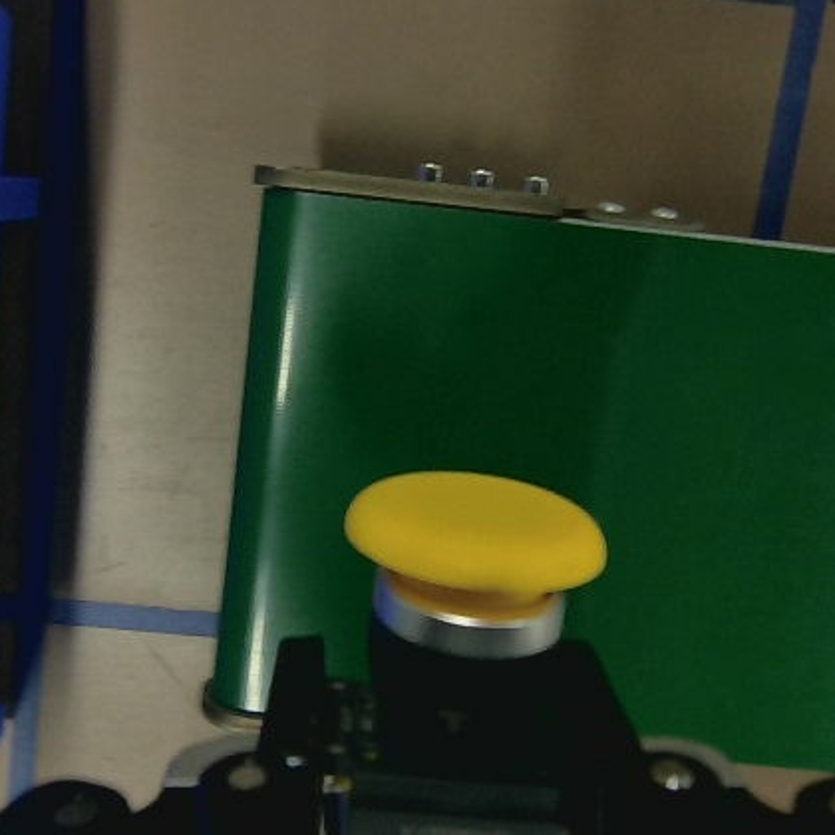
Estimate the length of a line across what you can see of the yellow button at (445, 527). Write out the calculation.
Actual size ≈ 4.2 cm
Endpoints: (349, 510), (606, 557)
Size in the image = √((606 − 349)² + (557 − 510)²) = 261 px
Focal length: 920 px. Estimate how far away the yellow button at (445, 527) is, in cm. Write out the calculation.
Depth = focal length × actual size ÷ size in the image = 920 × 4.2 ÷ 261 = 14.8 cm
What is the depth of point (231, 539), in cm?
26.2
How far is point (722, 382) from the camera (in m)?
0.252
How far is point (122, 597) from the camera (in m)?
0.334
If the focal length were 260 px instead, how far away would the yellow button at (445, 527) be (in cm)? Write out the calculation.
Depth = focal length × actual size ÷ size in the image = 260 × 4.2 ÷ 261 = 4.2 cm
